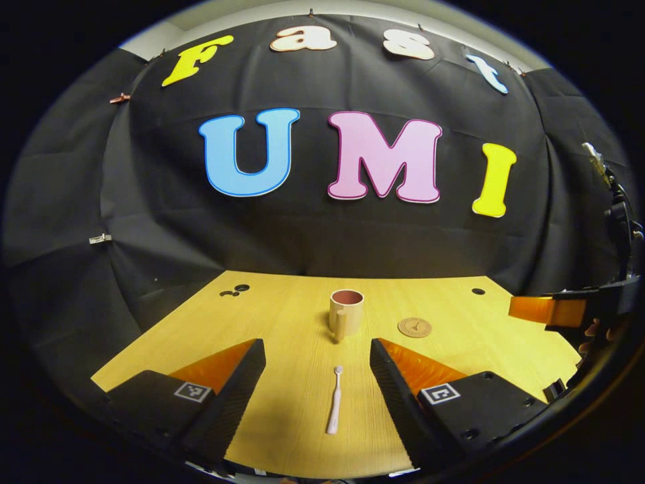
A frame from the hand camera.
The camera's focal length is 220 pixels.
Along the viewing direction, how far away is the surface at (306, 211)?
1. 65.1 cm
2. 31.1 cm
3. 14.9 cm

1.

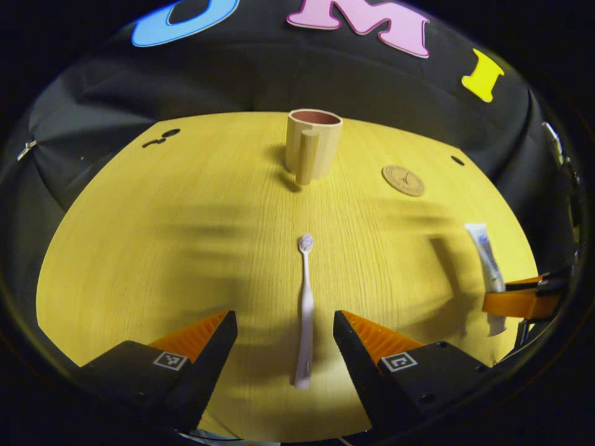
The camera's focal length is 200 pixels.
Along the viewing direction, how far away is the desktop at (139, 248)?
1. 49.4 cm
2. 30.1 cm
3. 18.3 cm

3.

